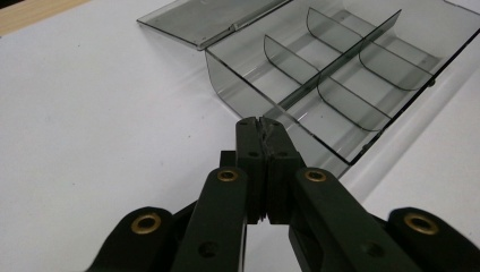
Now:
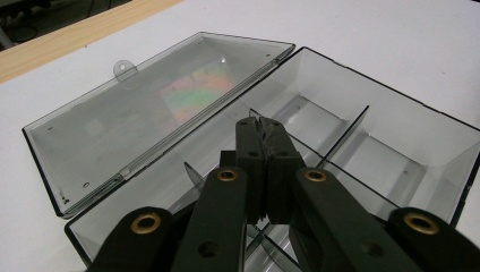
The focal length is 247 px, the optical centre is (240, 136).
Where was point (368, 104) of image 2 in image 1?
[400, 8]
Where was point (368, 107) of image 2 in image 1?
[400, 10]
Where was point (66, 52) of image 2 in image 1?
out of view
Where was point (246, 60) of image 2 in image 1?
out of view
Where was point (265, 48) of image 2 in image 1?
out of view
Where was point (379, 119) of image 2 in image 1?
[408, 22]
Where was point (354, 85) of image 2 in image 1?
out of view
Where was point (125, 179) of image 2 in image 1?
[235, 30]
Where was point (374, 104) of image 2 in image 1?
[406, 9]
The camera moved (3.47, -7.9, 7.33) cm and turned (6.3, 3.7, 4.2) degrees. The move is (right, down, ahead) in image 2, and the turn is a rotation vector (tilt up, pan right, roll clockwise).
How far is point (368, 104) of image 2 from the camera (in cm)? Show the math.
In image 1: (400, 8)
Lens distortion: small
Without the rotation = (400, 8) rotated by (-6.3, -3.7, -4.2) degrees = (363, 35)
Shift in y = 35 - 104 = -69 px
Pixels from centre = 35 - 136 = -101 px
Depth = (focal length * move down - pixels from centre * move ahead) / shift = (247 * (-7.9) - (-101) * 7.33) / (-69) = (-1951.3 - (-740.33)) / (-69) = -1210.97 / (-69) = 17.6 cm
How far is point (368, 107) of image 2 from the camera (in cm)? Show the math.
In image 1: (400, 10)
Lens distortion: small
Without the rotation = (400, 10) rotated by (-6.3, -3.7, -4.2) degrees = (363, 37)
Shift in y = 37 - 107 = -70 px
Pixels from centre = 37 - 136 = -99 px
Depth = (focal length * move down - pixels from centre * move ahead) / shift = (247 * (-7.9) - (-99) * 7.33) / (-70) = (-1951.3 - (-725.67)) / (-70) = -1225.63 / (-70) = 17.5 cm
